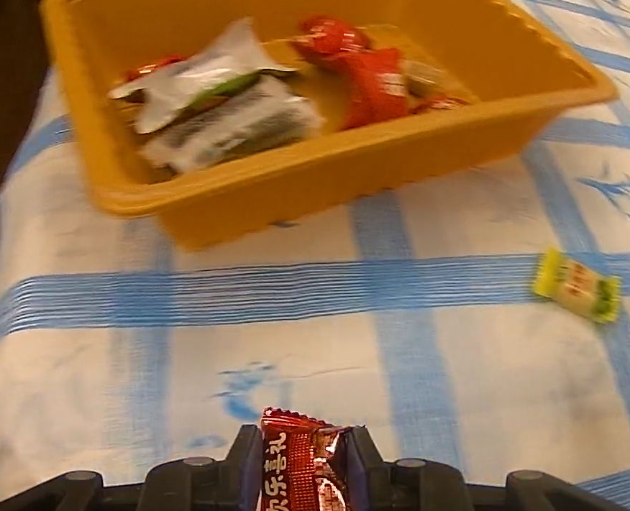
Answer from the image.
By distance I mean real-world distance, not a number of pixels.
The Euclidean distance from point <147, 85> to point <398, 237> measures 16 centimetres.
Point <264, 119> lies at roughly 27 centimetres from the camera.
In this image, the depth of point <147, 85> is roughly 27 centimetres.
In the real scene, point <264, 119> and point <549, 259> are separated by 16 centimetres, point to point.
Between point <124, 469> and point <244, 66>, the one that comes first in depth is point <124, 469>.
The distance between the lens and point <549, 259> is 25 centimetres.
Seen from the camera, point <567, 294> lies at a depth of 24 centimetres.
